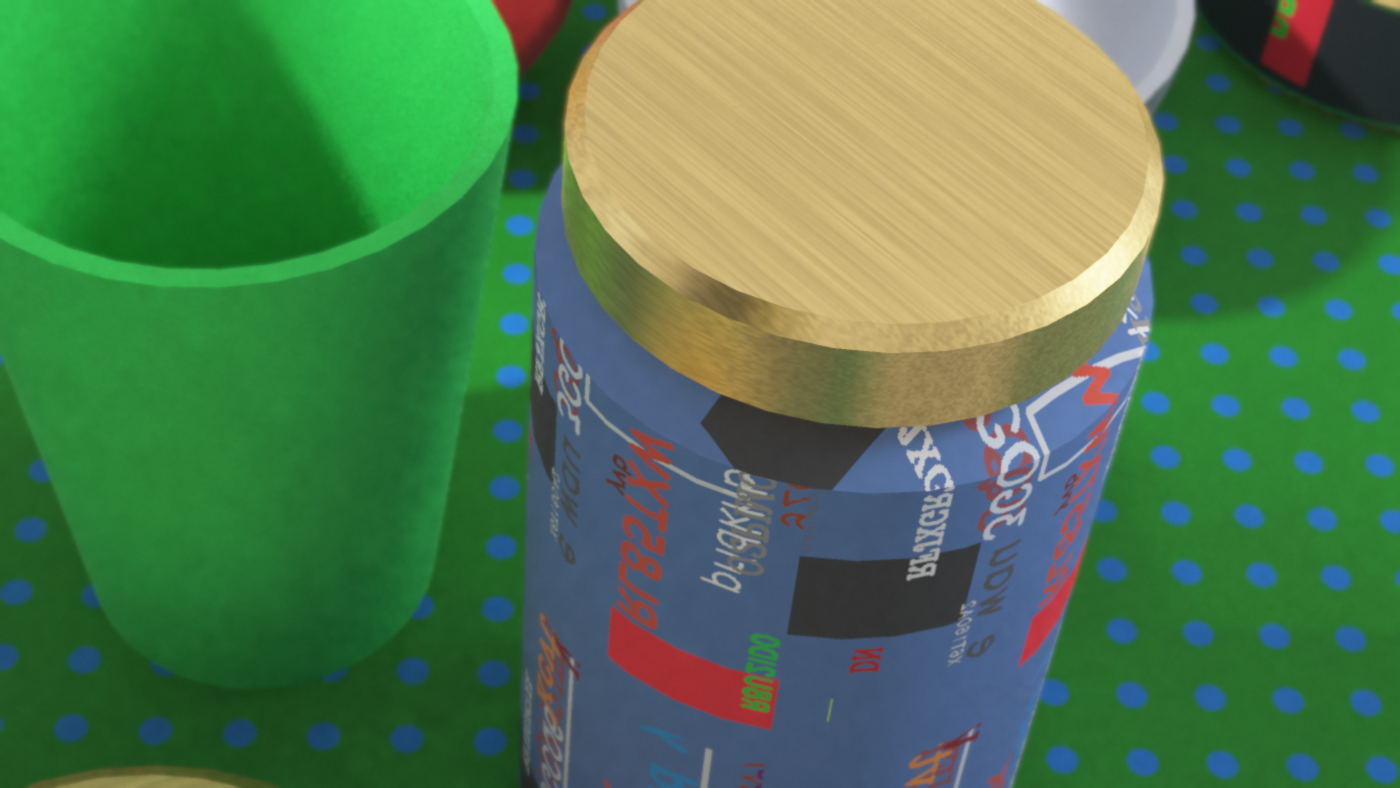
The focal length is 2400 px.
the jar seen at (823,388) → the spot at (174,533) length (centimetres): 12
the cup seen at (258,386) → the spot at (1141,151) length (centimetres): 11
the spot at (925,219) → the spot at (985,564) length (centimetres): 4
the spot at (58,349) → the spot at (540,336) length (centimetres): 7
